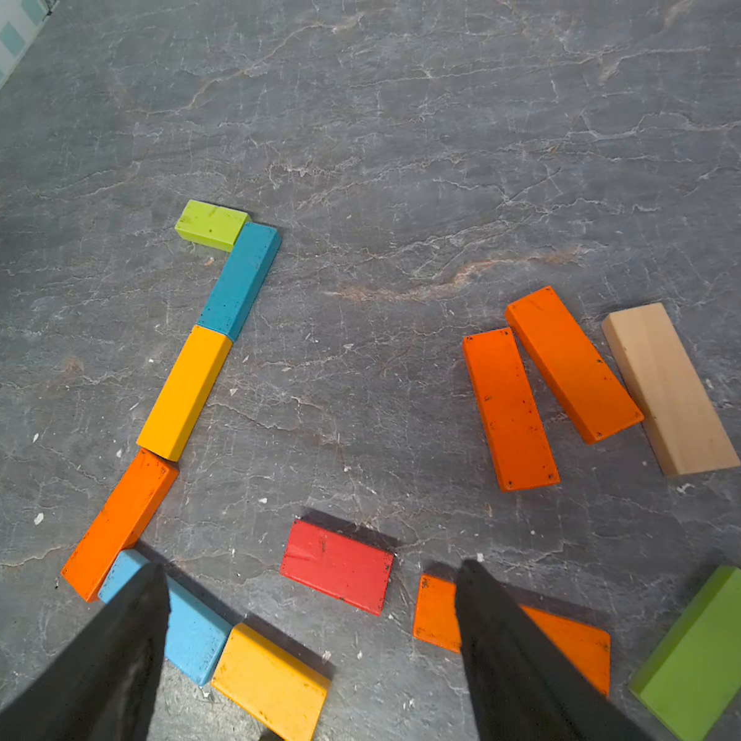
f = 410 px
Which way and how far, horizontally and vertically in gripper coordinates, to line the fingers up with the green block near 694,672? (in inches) right 6.9 inches; down 4.6 inches
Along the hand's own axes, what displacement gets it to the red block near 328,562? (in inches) right 0.3 inches; down 4.6 inches; forward 4.0 inches
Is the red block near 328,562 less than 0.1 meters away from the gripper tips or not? no
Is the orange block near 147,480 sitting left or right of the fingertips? left
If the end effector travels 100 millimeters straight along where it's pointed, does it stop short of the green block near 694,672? no
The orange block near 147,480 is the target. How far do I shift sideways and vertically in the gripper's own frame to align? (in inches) left 4.5 inches; down 4.2 inches
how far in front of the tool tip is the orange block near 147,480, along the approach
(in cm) 15.4 centimeters
